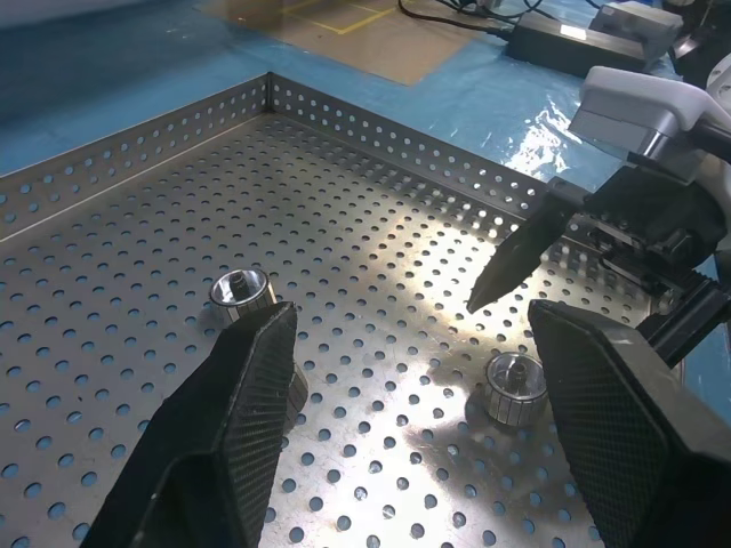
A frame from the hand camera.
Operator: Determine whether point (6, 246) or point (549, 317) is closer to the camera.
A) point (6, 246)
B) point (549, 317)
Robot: B
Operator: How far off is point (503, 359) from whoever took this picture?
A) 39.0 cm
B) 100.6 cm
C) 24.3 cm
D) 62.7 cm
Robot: C
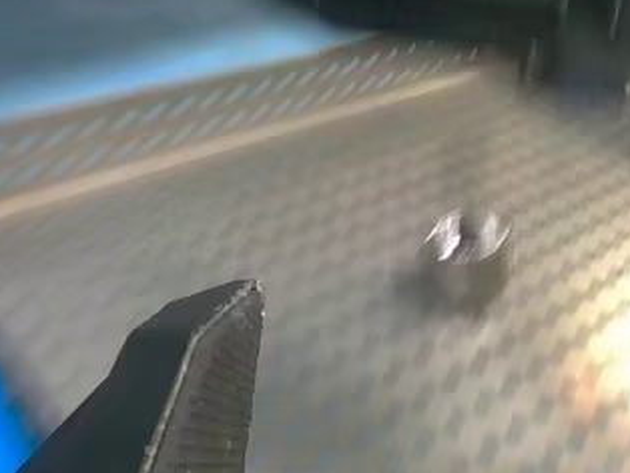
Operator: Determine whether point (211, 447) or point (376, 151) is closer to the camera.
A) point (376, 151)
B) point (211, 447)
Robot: B
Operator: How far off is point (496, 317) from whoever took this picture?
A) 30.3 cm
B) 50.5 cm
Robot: A
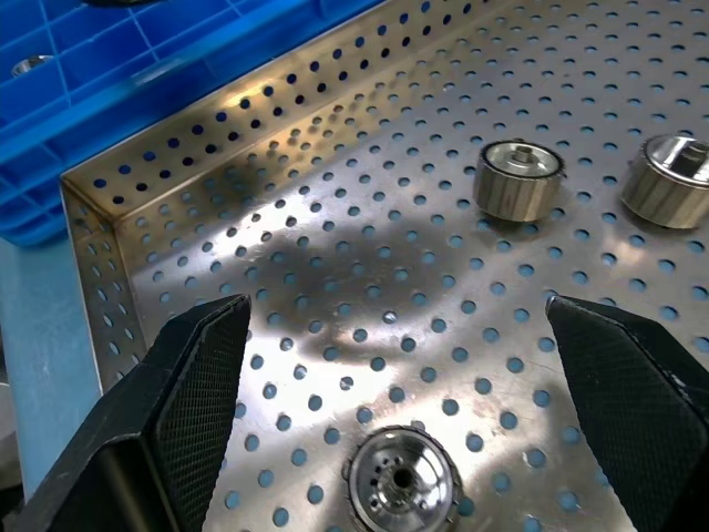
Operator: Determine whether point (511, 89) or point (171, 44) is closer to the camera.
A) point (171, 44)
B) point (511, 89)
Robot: B
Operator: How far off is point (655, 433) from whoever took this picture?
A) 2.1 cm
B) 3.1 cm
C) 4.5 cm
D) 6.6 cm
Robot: D
